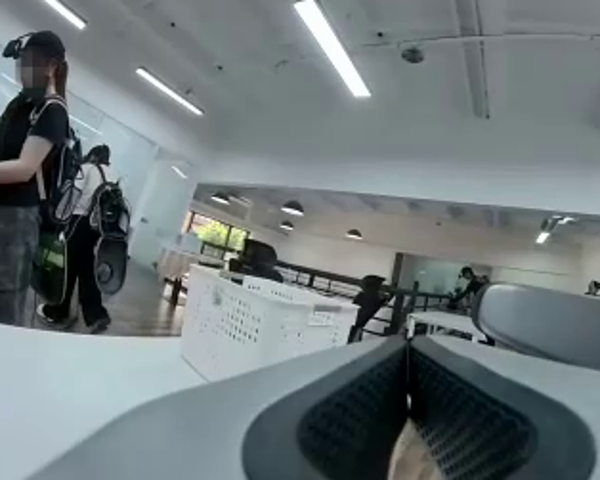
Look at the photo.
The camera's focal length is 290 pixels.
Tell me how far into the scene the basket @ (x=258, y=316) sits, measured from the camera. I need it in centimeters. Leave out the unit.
52.5
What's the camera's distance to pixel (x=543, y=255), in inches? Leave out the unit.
162.9
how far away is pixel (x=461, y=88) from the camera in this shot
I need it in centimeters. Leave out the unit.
287.5
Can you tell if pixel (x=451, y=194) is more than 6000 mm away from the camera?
nope
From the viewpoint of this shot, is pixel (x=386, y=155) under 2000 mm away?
nope
